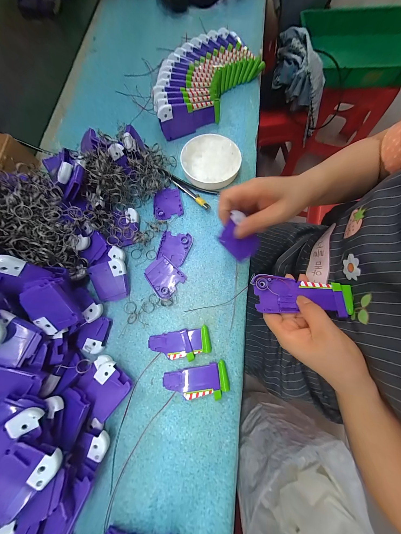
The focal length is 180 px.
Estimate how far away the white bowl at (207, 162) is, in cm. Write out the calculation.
Endpoints: (180, 161), (241, 161)
Real size ≈ 11.3 cm
Size in pixels = 241 − 180 = 61 px
Depth = focal length × real size / size in pixels = 180 × 11.3 / 61 = 33.3 cm
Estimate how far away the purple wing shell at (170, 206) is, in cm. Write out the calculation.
Endpoints: (168, 187), (168, 219)
Real size ≈ 5.8 cm
Size in pixels = 219 − 187 = 32 px
Depth = focal length × real size / size in pixels = 180 × 5.8 / 32 = 32.6 cm
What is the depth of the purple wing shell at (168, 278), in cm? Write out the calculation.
Endpoints: (148, 266), (175, 290)
Real size ≈ 6.1 cm
Size in pixels = √((175 − 148)² + (290 − 266)²) = 36 px
Depth = focal length × real size / size in pixels = 180 × 6.1 / 36 = 30.5 cm
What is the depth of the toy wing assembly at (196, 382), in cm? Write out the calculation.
Endpoints: (164, 387), (227, 372)
Real size ≈ 9.1 cm
Size in pixels = √((227 − 164)² + (387 − 372)²) = 65 px
Depth = focal length × real size / size in pixels = 180 × 9.1 / 65 = 25.2 cm
